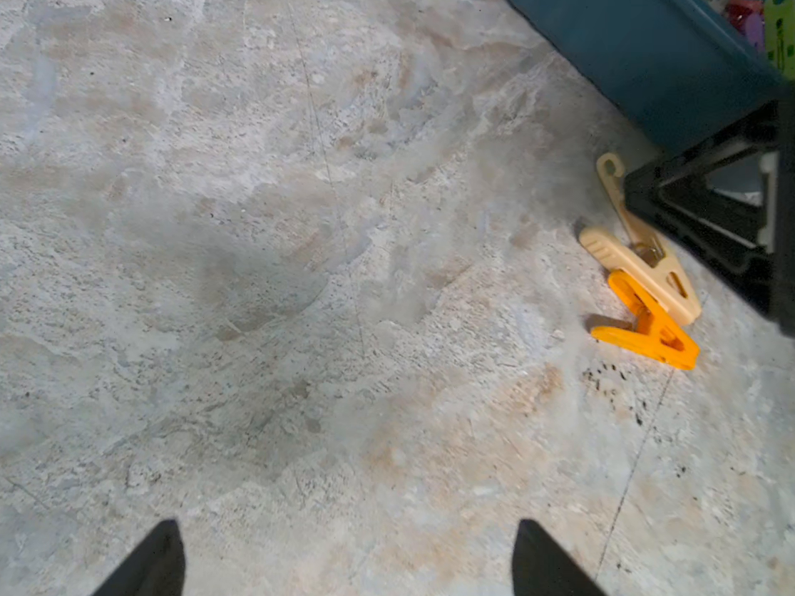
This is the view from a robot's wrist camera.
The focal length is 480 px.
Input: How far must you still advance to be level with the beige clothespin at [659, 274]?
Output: ~0.119 m
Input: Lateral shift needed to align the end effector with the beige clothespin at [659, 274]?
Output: Right by 0.134 m
